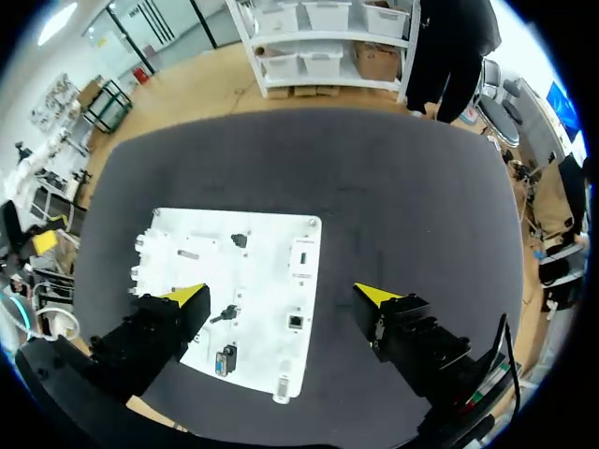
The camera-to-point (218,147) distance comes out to 13.5in.
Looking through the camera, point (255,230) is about 10.6in away.
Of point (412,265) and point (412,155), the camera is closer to point (412,265).
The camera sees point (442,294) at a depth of 7.9in.
